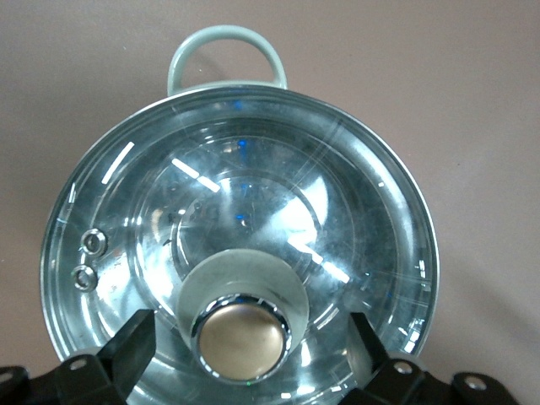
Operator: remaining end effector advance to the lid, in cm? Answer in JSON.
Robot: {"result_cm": 3.4}
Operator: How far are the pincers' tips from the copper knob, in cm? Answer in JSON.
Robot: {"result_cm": 2.6}
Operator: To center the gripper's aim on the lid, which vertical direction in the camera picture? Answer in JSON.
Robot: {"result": "up"}
